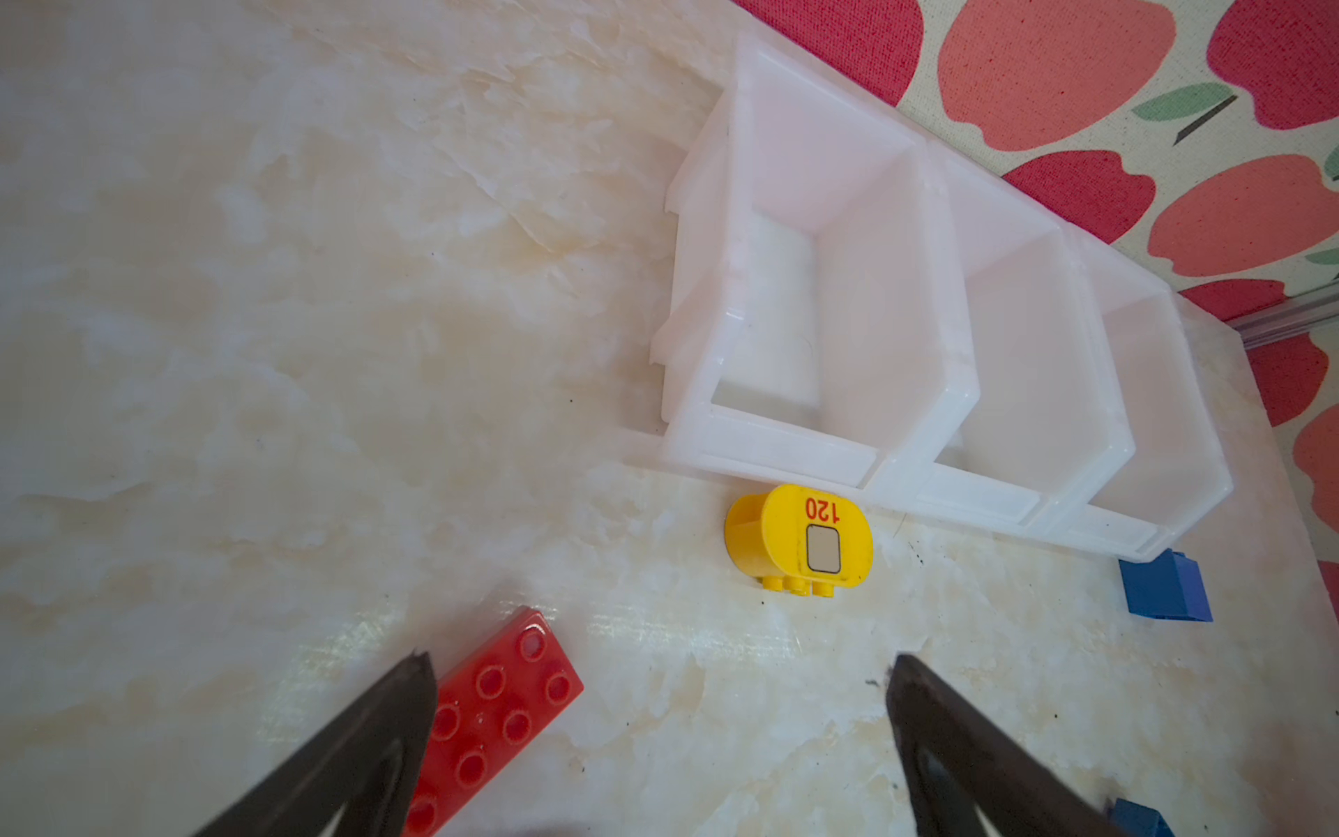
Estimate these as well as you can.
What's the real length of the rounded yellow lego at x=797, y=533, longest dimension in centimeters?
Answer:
7.0
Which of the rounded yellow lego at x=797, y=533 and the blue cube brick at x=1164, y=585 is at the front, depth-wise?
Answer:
rounded yellow lego
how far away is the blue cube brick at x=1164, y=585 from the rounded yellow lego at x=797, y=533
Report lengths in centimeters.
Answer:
32.5
